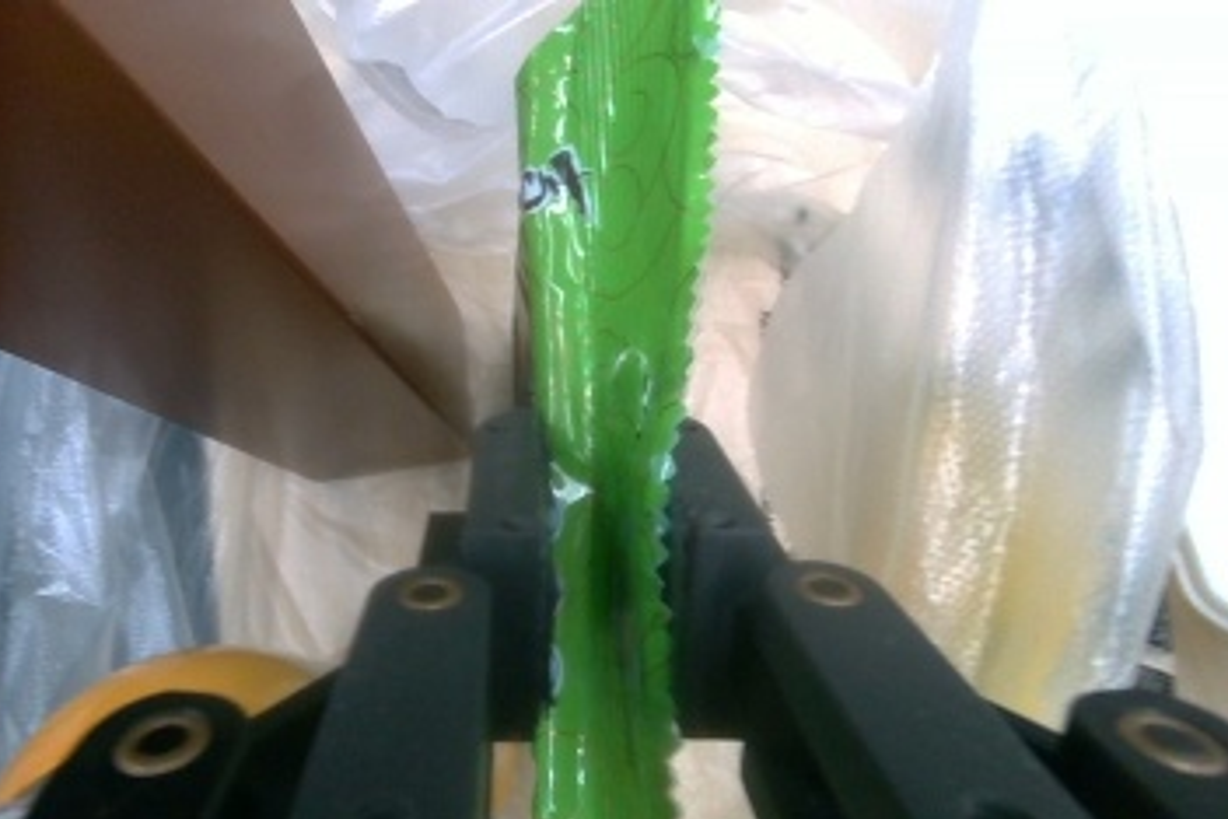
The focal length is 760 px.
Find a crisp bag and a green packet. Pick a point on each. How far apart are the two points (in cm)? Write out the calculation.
Crisp bag: at (977, 379), depth ~ 10.9 cm
Green packet: at (603, 376), depth ~ 9.2 cm
Difference across the image ~ 5.6 cm
Depth difference = 10.9 - 9.2 = 1.7 cm
Total distance = sqrt(difference across the image**2 + depth difference**2) = sqrt(5.6**2 + 1.7**2) = 5.9 cm
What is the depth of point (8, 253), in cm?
9.0
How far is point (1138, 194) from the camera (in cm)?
10.0
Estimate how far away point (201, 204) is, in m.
0.09
